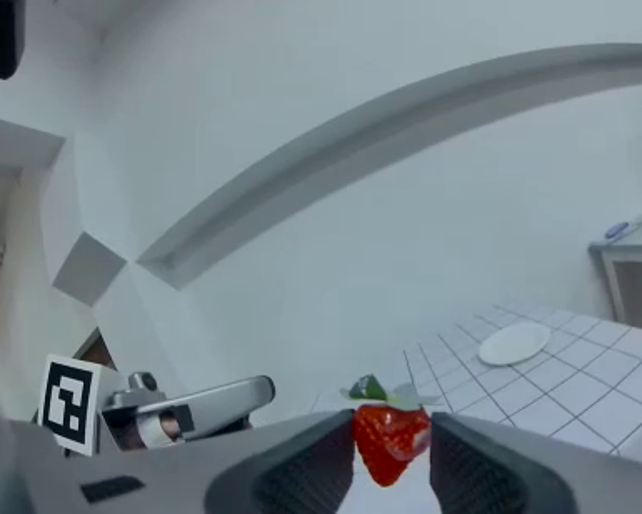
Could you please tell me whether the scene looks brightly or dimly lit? The scene looks brightly lit, with pale walls and surfaces.
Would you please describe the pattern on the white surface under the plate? It has a grid of thin dark lines forming squares, like tiles.
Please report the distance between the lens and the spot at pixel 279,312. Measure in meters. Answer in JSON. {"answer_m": 0.929}
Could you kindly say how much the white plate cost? Sorry, the photo can't tell that.
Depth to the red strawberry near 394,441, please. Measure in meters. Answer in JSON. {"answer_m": 0.090}
